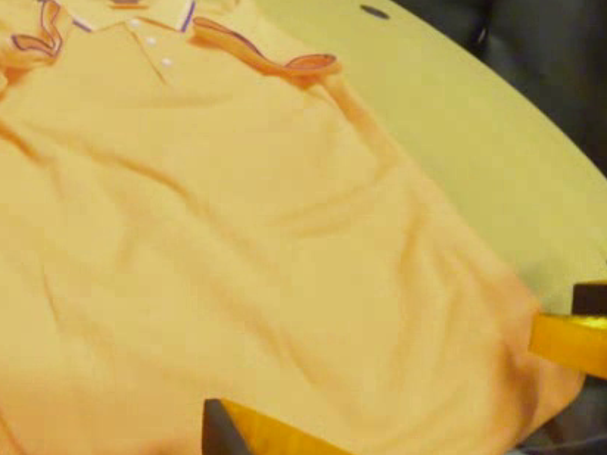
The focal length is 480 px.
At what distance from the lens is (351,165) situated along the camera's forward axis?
0.364m

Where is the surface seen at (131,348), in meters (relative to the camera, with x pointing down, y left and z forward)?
(0.065, 0.075, 0.201)

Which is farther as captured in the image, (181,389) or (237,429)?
(181,389)

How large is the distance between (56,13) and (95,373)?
0.387 meters

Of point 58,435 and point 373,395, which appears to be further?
point 373,395

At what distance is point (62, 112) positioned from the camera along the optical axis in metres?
0.294

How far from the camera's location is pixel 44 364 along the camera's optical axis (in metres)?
0.177

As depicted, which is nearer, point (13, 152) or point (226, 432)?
point (226, 432)

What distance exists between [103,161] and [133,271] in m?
0.095

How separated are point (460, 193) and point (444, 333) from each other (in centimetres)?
16.5

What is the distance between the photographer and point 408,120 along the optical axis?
46.7 cm

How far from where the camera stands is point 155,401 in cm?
19.0

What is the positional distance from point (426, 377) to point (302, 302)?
0.092 meters

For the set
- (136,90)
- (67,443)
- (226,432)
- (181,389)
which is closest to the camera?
(226,432)

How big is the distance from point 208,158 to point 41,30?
22.5 cm

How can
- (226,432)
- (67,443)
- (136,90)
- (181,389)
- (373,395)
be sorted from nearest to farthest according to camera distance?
1. (226,432)
2. (67,443)
3. (181,389)
4. (373,395)
5. (136,90)

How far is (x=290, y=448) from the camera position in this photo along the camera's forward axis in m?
0.123

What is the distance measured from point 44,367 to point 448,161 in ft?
1.272

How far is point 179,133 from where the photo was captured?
32.1 centimetres

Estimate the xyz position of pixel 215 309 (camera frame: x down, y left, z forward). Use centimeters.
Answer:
(4.7, 4.2, 23.2)

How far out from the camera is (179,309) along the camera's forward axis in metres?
0.224

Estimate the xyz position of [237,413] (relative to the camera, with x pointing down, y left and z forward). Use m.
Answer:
(0.068, 0.016, 0.143)

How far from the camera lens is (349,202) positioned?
1.082 ft
